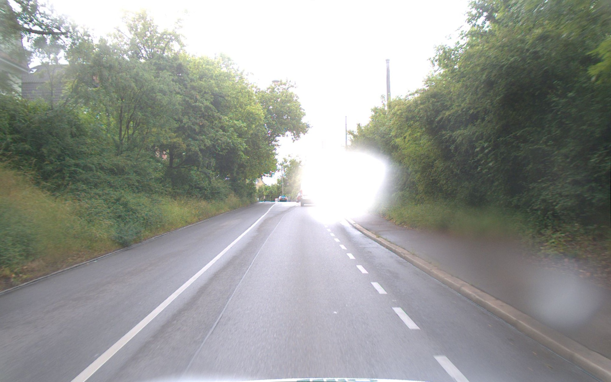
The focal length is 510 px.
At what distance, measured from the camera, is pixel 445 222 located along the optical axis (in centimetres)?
1529

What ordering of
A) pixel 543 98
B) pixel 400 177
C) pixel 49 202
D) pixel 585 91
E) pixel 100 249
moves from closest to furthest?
pixel 585 91, pixel 543 98, pixel 100 249, pixel 49 202, pixel 400 177

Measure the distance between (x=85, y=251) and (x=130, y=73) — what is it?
33.1 ft

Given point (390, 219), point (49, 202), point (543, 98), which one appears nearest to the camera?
point (543, 98)

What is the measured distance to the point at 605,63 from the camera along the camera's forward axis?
644cm

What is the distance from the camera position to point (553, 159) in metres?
10.1

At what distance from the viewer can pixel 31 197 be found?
13054mm

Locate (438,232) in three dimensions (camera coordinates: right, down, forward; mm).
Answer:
(3896, 1300, 15614)

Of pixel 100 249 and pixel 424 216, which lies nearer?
pixel 100 249

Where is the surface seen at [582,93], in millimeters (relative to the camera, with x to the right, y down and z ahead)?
(4751, -1573, 8983)

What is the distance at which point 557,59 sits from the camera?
9.00 m

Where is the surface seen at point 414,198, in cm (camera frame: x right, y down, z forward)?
(490, 47, 2419)

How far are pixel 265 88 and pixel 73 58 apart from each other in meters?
52.2

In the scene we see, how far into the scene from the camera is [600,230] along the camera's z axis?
9.23m

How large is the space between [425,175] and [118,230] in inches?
435

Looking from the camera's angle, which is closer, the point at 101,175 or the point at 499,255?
the point at 499,255

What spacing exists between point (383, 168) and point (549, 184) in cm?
1823

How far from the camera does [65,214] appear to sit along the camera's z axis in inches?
585

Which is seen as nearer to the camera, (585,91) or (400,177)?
(585,91)

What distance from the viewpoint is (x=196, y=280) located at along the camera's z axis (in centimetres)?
907

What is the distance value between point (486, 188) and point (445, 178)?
2.59 meters

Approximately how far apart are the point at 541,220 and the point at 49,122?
1529cm

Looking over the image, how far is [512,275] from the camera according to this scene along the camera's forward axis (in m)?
8.32
